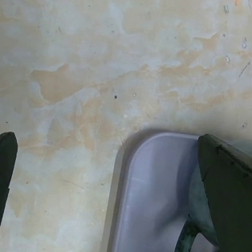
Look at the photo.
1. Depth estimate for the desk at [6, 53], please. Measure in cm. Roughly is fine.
23 centimetres
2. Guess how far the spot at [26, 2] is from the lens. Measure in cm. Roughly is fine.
23 centimetres
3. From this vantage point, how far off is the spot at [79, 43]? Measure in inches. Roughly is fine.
10 inches
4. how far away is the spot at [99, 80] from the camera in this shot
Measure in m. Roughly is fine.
0.26 metres
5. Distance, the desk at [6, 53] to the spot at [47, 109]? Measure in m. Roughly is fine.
0.05 metres
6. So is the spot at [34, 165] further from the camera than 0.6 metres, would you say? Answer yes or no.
No
